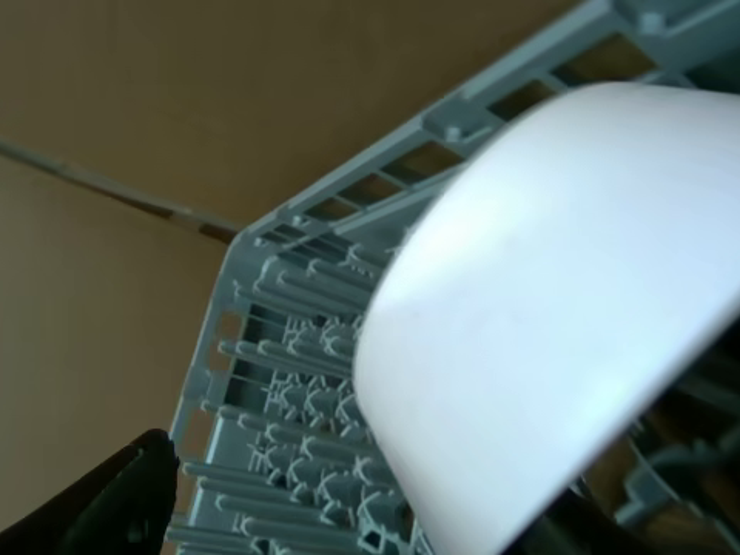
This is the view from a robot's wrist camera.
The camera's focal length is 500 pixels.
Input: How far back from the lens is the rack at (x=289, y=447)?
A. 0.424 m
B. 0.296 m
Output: A
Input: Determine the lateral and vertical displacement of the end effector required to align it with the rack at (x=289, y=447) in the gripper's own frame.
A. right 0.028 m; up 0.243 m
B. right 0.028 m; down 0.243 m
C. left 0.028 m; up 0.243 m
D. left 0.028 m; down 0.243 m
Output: D
